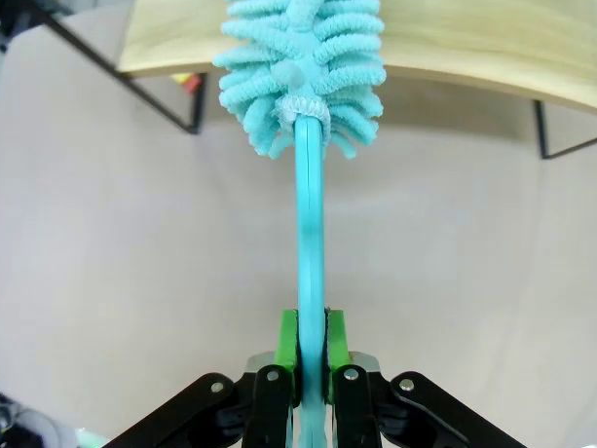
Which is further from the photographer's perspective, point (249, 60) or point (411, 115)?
point (411, 115)

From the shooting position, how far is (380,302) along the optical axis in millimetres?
347

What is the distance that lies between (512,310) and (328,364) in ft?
1.05

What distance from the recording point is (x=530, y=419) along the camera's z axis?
12.83 inches

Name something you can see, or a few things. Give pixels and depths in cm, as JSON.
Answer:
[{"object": "fluffy teal duster", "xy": [302, 60], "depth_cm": 12.8}]

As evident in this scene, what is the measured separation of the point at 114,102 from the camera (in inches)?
14.80

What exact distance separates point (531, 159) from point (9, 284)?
70.6 centimetres

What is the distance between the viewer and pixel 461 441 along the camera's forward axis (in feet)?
0.25

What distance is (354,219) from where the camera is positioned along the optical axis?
0.35 metres

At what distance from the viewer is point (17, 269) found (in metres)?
0.38

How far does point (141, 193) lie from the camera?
369mm

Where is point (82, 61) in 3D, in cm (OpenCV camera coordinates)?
(-29.5, -22.2, 38.3)

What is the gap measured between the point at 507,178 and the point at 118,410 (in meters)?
0.55

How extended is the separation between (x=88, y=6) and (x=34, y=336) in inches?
19.15

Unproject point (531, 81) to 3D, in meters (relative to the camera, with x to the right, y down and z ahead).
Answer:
(0.155, -0.096, 0.186)

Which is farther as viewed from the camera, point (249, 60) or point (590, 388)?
point (590, 388)

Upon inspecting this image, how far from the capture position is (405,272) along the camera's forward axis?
0.35 m

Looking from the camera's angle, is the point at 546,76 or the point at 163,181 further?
the point at 163,181
